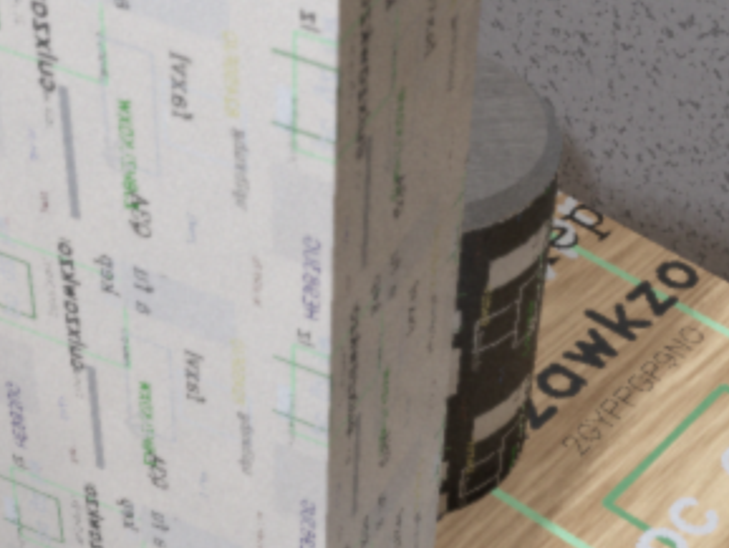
The point at (657, 99) appears at a camera distance of 41.2 in.
Measured from the camera, the point at (641, 455) is 21.2 in away.
The vector from the point at (89, 483) to the point at (74, 64) has a length of 4.2 in.
The actual distance between the point at (641, 455) and the point at (41, 453) is close to 8.1 in.
As the crow flies, the point at (657, 99) to the point at (195, 180) is 29.6 in.
The z-distance from the camera to the point at (41, 453) is 15.4 in.
Of the point at (74, 64) and the point at (89, 483), the lower depth value goes to the point at (74, 64).
